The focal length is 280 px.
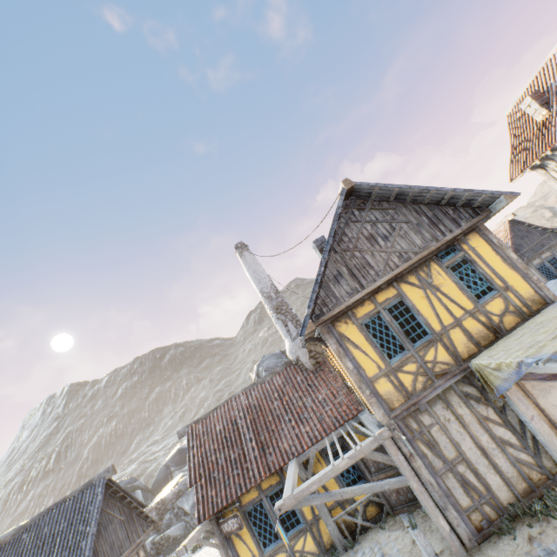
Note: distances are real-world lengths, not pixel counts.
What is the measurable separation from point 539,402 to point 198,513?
34.6 feet

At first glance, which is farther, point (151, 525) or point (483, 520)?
point (151, 525)

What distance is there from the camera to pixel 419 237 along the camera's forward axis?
8.17 meters

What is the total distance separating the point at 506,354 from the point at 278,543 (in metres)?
9.05

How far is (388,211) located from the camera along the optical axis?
8516mm

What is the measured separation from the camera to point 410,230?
827cm

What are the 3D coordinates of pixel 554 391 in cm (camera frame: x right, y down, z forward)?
(689, 281, 694)

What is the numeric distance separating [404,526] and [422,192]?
31.7 feet

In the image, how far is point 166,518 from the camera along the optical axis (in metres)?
20.6

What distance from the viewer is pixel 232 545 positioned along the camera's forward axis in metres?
9.12

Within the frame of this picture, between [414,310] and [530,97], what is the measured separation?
11.3m

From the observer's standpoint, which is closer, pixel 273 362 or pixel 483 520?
pixel 483 520

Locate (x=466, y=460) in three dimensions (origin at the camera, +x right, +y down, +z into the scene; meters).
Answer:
(4.51, 4.36, 6.66)

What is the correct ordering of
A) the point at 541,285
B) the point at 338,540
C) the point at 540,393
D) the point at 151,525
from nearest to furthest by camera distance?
the point at 540,393 → the point at 541,285 → the point at 338,540 → the point at 151,525

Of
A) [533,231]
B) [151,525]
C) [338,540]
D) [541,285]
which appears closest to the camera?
[541,285]

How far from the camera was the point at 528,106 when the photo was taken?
38.4ft

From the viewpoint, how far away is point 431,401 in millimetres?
7137

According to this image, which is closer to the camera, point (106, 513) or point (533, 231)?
point (106, 513)

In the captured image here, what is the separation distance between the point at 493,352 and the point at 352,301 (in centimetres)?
342

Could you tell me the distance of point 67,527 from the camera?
401 inches

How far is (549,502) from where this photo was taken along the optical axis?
5.92m

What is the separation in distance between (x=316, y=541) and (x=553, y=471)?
6.97 metres

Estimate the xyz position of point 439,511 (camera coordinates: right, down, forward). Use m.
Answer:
(3.73, 5.38, 6.44)
